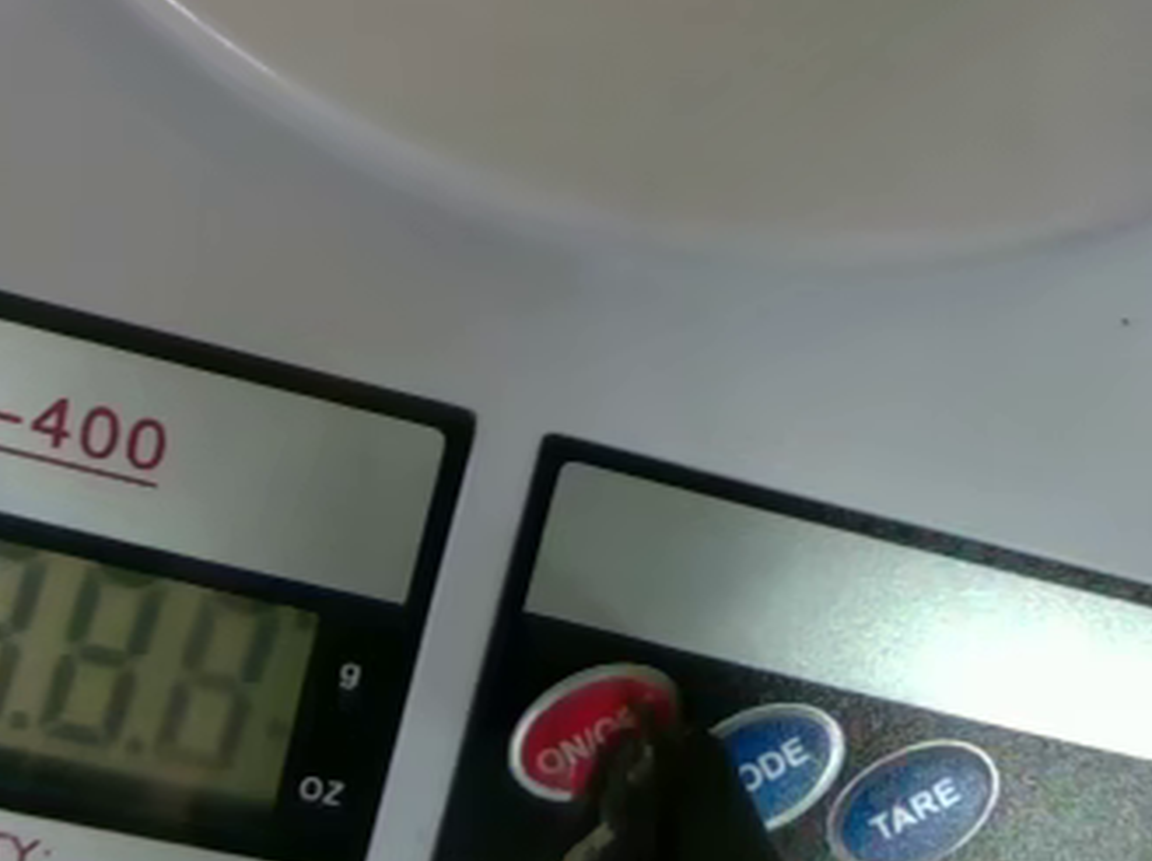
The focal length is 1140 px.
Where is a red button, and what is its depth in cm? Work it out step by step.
Position in the image: (568, 722)
Edges: (517, 779), (653, 669)
Apparent size = sqrt((653 - 517)^2 + (779 - 669)^2) = 175 px
True size ≈ 1.5 cm
Depth = focal length * true size / apparent size = 1140 * 1.5 / 175 = 9.8 cm
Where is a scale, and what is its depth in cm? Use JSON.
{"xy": [180, 491], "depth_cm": 9.1}
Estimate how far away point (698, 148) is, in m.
0.081
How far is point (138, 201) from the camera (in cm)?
8.8
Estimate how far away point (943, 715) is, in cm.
9.9
